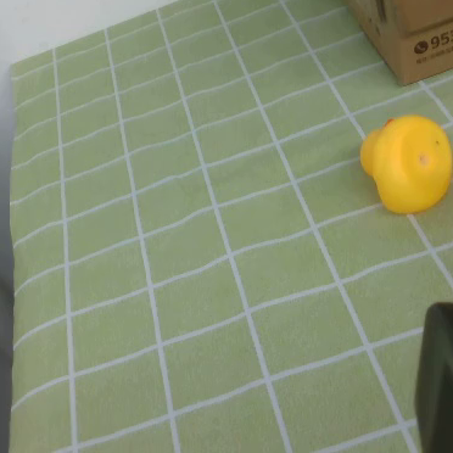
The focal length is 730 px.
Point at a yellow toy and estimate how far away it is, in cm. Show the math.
Location: (408, 165)
Edge pixels: (387, 120), (434, 206)
Span in the image = sqrt((434 - 387)^2 + (206 - 120)^2) = 98 px
Real span: about 5.0 cm
Distance from the camera = focal length * real span / span in the image = 730 * 5.0 / 98 = 37.2 cm
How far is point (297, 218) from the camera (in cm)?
39.8
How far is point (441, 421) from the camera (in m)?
0.099
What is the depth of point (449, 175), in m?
0.371
